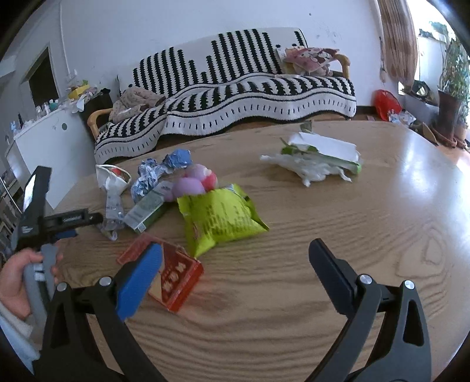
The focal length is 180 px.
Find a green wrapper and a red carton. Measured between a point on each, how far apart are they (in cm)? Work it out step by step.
Green wrapper: at (220, 217), depth ≈ 16.8 cm
Red carton: at (176, 276), depth ≈ 14.4 cm
Gap in the image plane ≈ 6.5 cm
Depth gap = 16.8 - 14.4 = 2.4 cm
Total distance = sqrt(gap in the image plane^2 + depth gap^2) = sqrt(6.5^2 + 2.4^2) = 6.9 cm
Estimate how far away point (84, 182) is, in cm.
44.7
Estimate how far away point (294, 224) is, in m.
0.193
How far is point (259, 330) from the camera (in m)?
0.116
